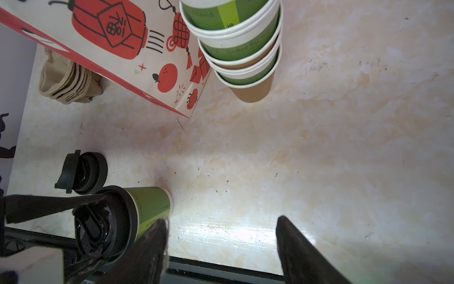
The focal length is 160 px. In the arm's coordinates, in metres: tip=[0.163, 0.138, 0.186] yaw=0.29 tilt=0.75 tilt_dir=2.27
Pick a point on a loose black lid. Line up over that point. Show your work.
Loose black lid: at (84, 171)
Where the gripper would land: (257, 191)
Offset right in the image ≈ -0.363 m
Offset up in the image ≈ 0.028 m
Image right, in the arm's axes = (cos(yaw), sin(yaw)) = (cos(0.29), sin(0.29)) = (0.958, 0.286)
Image up, in the arm's axes = (-sin(yaw), cos(yaw)) = (-0.286, 0.958)
Move = offset right · image right + offset up · image up = -0.363 · (0.958, 0.286) + 0.028 · (-0.286, 0.958) = (-0.356, -0.077) m
Target = tip + move = (0.163, 0.138) + (-0.356, -0.077) = (-0.193, 0.061) m
Length of the move = √((-0.356)² + (-0.077)²) = 0.364 m
Lined up before the move (within 0.02 m)? 0.364 ≥ 0.02, so no
